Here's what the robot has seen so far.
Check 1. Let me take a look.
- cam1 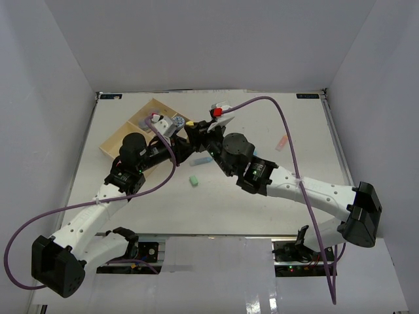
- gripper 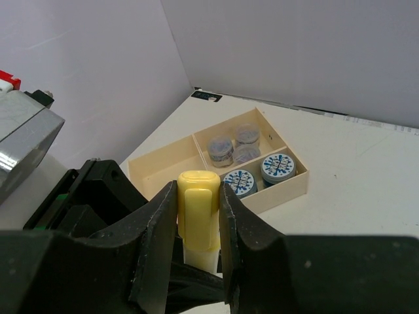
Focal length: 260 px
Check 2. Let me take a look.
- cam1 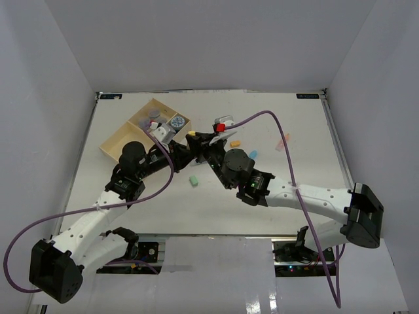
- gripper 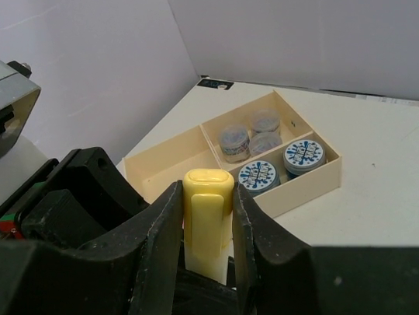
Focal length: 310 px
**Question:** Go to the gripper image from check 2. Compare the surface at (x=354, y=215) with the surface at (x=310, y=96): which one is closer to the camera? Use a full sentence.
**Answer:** Of the surface at (x=354, y=215) and the surface at (x=310, y=96), the shallower in depth is the surface at (x=354, y=215).

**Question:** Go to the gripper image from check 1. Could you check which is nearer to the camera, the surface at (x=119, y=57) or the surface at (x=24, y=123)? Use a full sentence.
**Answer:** When the surface at (x=119, y=57) and the surface at (x=24, y=123) are compared by distance to the camera, the closer is the surface at (x=24, y=123).

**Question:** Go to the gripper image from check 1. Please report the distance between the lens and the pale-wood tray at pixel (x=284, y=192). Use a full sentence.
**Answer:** The estimated depth of the pale-wood tray at pixel (x=284, y=192) from the camera is 479 mm.

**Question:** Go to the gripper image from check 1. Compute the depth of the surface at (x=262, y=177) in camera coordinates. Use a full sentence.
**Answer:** In camera coordinates, the surface at (x=262, y=177) has a depth of 495 mm.

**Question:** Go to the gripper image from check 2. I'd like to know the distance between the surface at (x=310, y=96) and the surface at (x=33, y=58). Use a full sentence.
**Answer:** Measured point to point, the surface at (x=310, y=96) and the surface at (x=33, y=58) are 564 mm apart.

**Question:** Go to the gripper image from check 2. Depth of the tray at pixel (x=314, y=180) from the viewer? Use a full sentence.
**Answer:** In camera coordinates, the tray at pixel (x=314, y=180) has a depth of 456 mm.

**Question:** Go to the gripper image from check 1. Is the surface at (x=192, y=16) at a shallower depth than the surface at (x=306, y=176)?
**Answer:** no

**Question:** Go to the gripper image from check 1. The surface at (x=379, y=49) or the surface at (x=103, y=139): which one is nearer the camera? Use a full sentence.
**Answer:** Of the surface at (x=379, y=49) and the surface at (x=103, y=139), the camera is closer to the surface at (x=379, y=49).

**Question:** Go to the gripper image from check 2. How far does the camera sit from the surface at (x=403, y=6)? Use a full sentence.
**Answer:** The distance from the camera to the surface at (x=403, y=6) comes out to 490 mm.

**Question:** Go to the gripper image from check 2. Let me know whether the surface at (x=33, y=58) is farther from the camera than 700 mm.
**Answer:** no

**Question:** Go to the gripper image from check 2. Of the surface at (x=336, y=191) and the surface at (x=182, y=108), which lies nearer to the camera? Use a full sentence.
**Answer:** Between the surface at (x=336, y=191) and the surface at (x=182, y=108), the one more in the foreground is the surface at (x=336, y=191).

